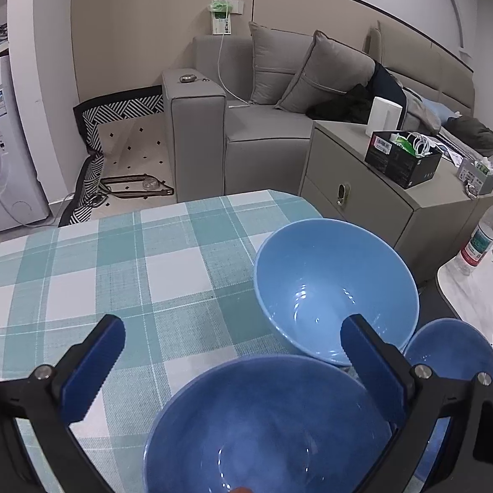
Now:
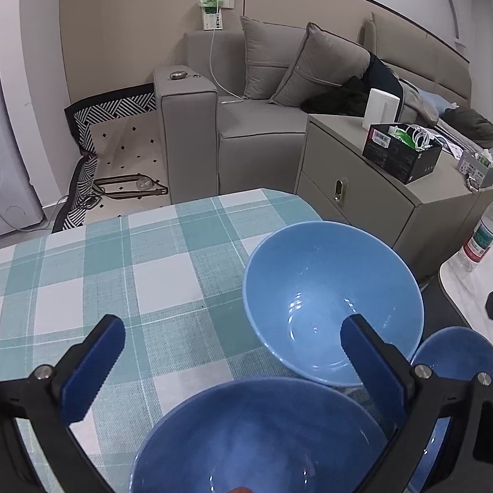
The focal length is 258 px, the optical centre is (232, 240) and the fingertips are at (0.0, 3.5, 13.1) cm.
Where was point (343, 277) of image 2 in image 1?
[344, 273]
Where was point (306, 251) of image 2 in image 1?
[310, 247]
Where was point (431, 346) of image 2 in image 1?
[426, 335]
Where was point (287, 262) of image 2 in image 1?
[293, 258]
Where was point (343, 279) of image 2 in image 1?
[344, 275]
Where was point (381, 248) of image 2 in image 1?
[382, 247]
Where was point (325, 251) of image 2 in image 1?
[327, 247]
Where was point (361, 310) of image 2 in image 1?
[361, 308]
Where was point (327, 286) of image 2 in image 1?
[329, 279]
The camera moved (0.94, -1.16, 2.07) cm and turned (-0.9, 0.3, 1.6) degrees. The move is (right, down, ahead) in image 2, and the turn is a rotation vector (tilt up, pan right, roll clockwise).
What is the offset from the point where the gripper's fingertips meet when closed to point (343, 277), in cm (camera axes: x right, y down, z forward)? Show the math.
Same point in image 1: (344, 273)
Lens distortion: too large to triangulate
Depth by eye ≈ 26.0 cm
Right of the camera ≈ 12.1 cm
Down from the camera ≈ 4.0 cm
From the fingertips = (right, down, depth) − fingertips = (12.1, 4.0, 26.0) − (0.0, 3.5, 13.1) = (12.1, 0.5, 12.9) cm
Would closing now pinch that exact spot? no
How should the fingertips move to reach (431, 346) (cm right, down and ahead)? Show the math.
Same point in image 1: (426, 335)
Lens distortion: too large to triangulate
Depth by eye ≈ 16.3 cm
Right of the camera ≈ 17.6 cm
Down from the camera ≈ 9.4 cm
From the fingertips = (right, down, depth) − fingertips = (17.6, 9.4, 16.3) − (0.0, 3.5, 13.1) = (17.6, 5.9, 3.2) cm
Would closing now pinch that exact spot? no
